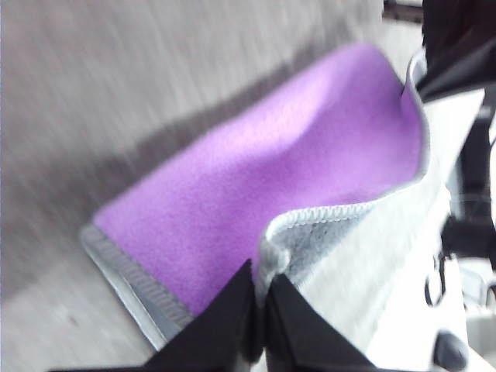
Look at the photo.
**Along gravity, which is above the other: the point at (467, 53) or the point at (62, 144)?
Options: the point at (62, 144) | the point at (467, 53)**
the point at (467, 53)

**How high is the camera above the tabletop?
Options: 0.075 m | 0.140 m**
0.140 m

